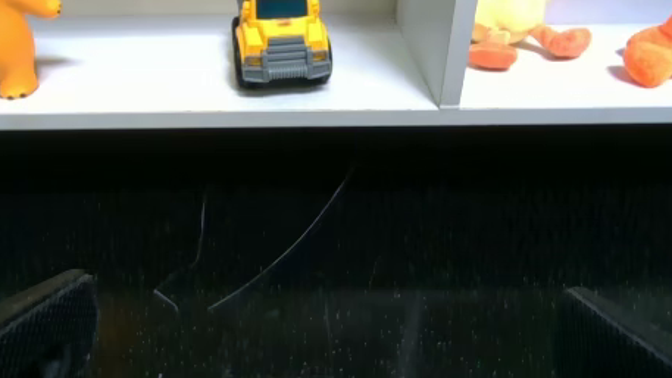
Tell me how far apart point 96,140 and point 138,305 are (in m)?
0.211

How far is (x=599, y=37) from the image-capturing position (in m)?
0.400

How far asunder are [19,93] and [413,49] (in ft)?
0.909

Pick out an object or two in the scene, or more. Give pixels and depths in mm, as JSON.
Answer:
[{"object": "shelf", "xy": [134, 88], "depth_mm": 309}]

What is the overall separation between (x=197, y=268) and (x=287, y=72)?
138 millimetres

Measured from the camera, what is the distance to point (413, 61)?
0.354 m

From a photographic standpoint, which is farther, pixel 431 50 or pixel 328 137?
pixel 328 137

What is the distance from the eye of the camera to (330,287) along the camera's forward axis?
0.298m

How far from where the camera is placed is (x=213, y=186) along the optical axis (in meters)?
0.379

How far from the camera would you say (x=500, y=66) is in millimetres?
339

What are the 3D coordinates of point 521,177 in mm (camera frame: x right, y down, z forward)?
(149, -10, 399)

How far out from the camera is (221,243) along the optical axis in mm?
327

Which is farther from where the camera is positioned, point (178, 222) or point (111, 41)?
point (111, 41)

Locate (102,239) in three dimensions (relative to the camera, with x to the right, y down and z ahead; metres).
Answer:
(-0.165, 0.035, 0.326)

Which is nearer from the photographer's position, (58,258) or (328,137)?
(58,258)

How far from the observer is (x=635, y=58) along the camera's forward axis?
31.5 centimetres

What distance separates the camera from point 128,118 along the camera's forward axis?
287 mm

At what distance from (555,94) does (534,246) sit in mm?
101
